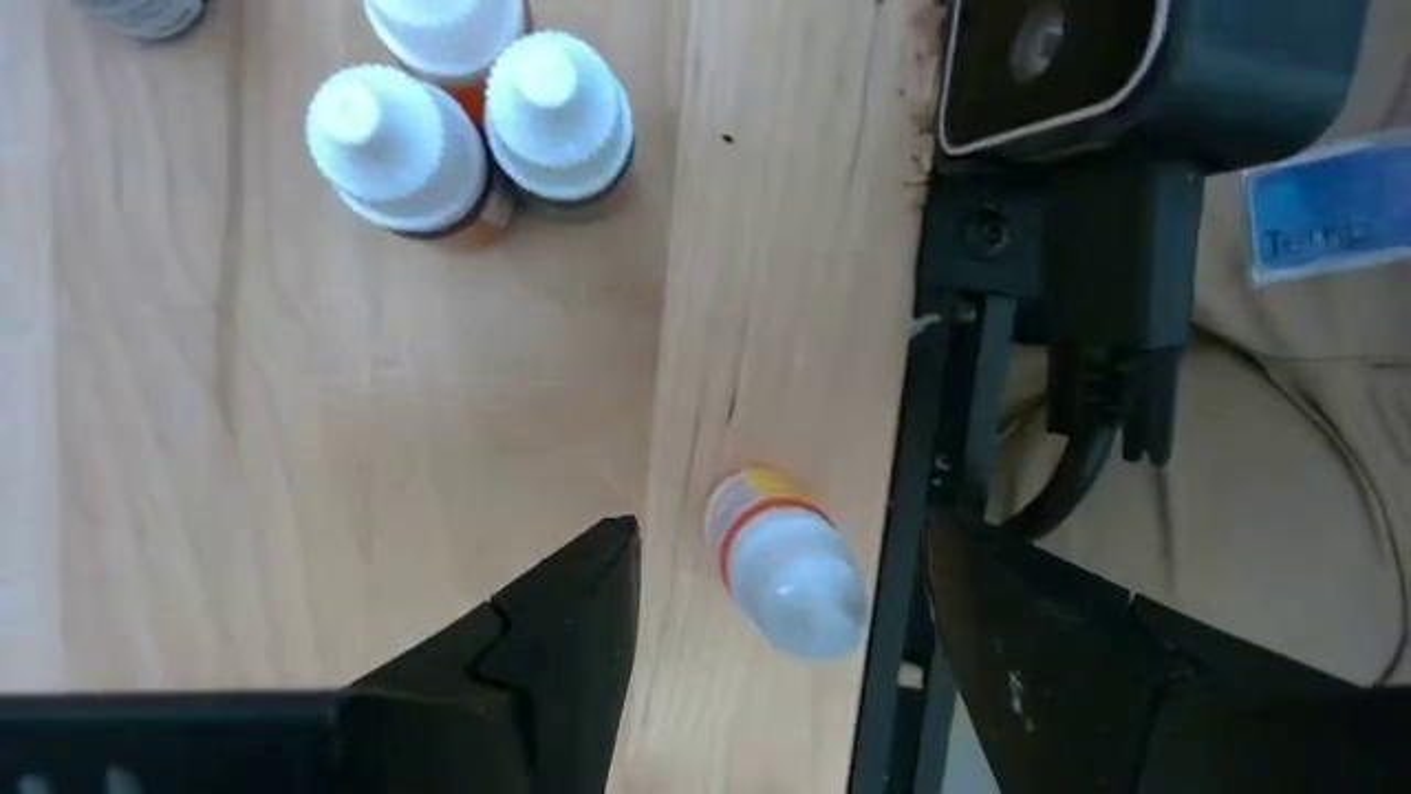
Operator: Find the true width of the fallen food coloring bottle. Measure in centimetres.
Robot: 1.7 centimetres
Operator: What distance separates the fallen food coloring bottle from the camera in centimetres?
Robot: 9.2 centimetres
